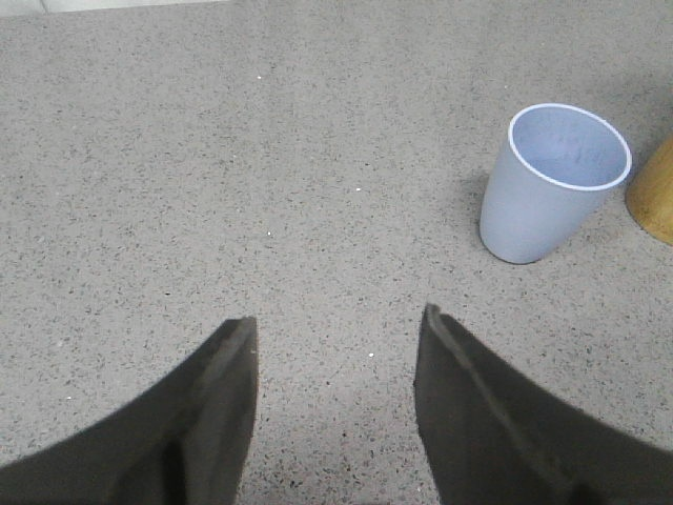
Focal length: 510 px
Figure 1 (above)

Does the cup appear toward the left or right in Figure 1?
right
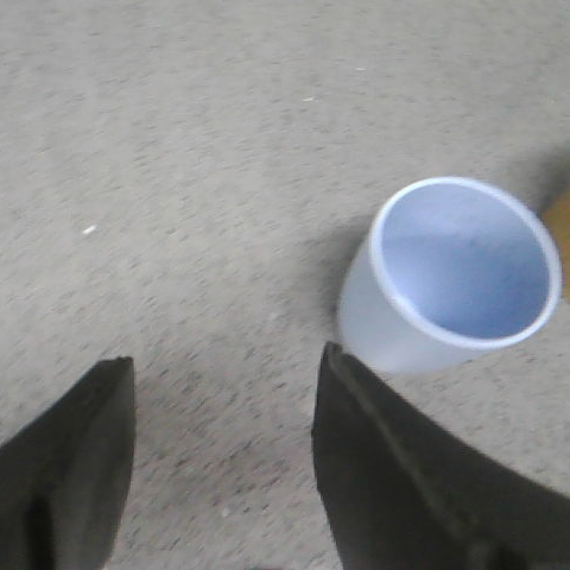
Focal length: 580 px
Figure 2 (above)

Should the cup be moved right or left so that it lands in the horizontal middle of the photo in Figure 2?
left
